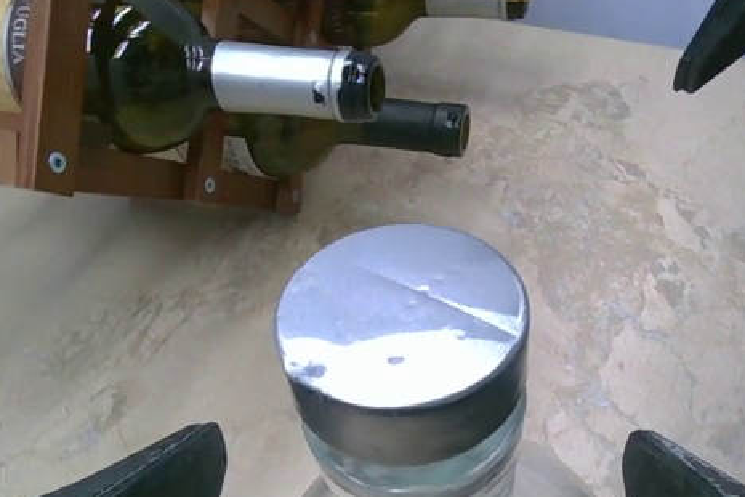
- Check whether the wine rack at (20,148) sits less than 8 cm away from the jaw tips. Yes or no?
- No
- Is the wine bottle at (369,20) on the left or right of the gripper as seen in the photo?
- Left
- Operator check: the label at (236,159) left or right of TCP?
- Left
